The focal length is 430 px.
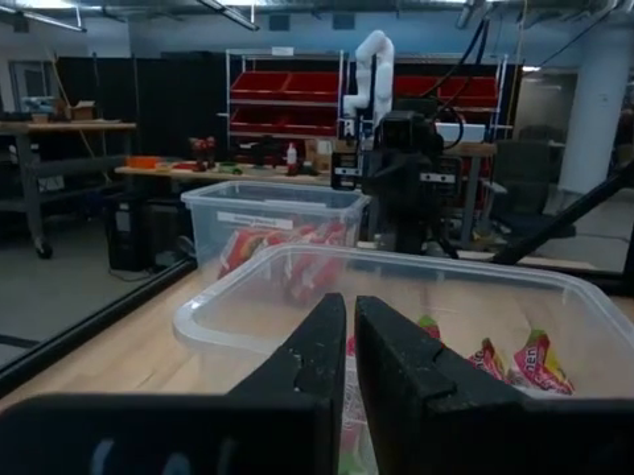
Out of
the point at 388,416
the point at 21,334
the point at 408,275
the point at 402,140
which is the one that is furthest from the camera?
the point at 21,334

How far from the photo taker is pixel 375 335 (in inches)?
3.26

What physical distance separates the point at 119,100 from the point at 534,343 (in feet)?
15.667

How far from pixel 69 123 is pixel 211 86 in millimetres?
1482

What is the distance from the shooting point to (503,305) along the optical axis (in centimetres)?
32.7

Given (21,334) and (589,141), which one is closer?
(21,334)

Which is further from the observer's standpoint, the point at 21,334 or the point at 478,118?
the point at 478,118

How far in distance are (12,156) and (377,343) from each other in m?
4.299

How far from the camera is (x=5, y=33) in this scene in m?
4.641

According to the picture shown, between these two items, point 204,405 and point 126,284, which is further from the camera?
point 126,284

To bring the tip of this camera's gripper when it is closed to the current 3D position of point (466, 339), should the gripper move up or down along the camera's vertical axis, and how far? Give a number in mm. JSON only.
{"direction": "down", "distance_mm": 59}

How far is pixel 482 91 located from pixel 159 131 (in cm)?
334.7

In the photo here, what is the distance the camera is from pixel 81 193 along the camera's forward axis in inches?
146.79

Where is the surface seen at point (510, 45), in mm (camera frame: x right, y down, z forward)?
(2059, -2046, 4534)

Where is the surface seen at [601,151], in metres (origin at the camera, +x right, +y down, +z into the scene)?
(2.923, -0.889, 4.359)

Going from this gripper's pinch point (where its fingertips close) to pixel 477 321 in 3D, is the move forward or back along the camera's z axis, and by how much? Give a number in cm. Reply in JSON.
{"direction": "forward", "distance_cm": 22.3}

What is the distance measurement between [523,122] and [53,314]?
14.905 feet

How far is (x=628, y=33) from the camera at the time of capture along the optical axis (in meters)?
4.234

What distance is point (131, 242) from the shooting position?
307.2 centimetres

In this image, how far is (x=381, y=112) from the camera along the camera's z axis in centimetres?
258.6

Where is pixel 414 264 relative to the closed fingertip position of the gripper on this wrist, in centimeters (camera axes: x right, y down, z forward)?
(6.9, 0.2, 24.0)

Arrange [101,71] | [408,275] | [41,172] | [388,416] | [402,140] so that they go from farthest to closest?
[101,71]
[41,172]
[402,140]
[408,275]
[388,416]

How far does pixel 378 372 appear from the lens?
0.082 meters

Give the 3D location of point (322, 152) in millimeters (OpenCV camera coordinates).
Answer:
(41, -602, 3032)

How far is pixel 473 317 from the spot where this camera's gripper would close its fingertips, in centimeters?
25.4

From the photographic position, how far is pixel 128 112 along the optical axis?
431.6 centimetres

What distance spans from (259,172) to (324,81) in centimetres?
178.3
